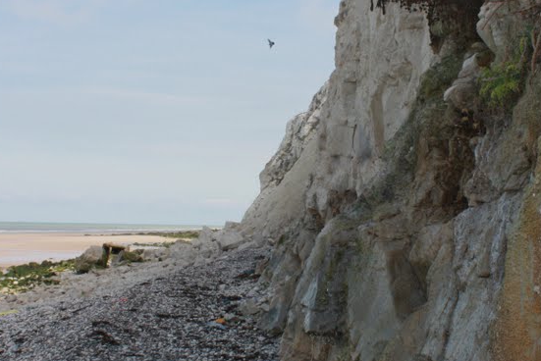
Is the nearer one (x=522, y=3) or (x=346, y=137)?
(x=522, y=3)

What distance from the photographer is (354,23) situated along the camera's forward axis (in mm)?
18850

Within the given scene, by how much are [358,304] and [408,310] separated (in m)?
0.63

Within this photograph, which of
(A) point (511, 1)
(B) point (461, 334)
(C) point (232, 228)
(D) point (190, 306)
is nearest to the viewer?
(B) point (461, 334)

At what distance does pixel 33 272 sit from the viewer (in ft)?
92.4

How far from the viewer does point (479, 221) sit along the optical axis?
5.13 meters

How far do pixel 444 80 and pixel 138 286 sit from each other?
12.4 metres

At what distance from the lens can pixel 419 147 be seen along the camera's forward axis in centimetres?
688

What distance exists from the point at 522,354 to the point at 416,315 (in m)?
1.77

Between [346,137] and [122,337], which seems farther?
[346,137]

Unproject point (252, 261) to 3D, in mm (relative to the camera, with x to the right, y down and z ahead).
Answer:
(-597, 2786, 23049)

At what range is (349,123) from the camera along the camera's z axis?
59.4ft

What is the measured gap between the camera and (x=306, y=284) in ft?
24.1

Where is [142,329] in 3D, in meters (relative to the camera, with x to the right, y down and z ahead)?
(-2.51, 2.93, 13.25)

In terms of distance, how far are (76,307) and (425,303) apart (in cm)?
1200

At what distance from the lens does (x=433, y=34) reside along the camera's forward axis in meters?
9.68

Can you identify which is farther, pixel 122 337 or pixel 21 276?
pixel 21 276

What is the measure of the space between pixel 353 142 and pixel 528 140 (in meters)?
12.0

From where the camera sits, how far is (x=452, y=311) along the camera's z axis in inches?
195

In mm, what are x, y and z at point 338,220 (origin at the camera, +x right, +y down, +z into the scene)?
(753, 442, 7424)

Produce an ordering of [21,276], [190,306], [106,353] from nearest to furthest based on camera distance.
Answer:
[106,353] → [190,306] → [21,276]

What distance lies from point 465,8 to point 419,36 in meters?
4.39

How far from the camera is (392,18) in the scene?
1451cm
